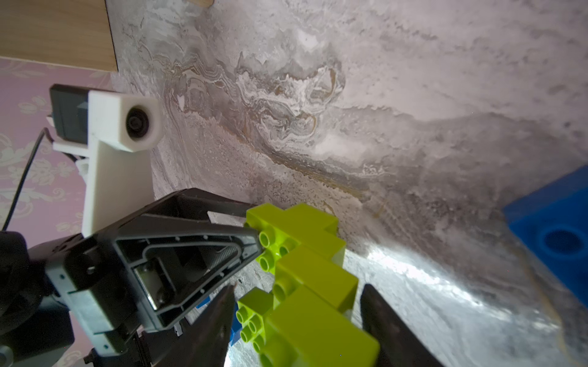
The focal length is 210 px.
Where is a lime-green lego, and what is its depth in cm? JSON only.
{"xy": [301, 269], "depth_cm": 9.1}
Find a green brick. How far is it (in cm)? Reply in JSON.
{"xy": [292, 227], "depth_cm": 12.0}
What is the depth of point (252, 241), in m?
0.126
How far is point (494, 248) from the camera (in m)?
0.087
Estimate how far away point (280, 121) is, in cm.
15.5
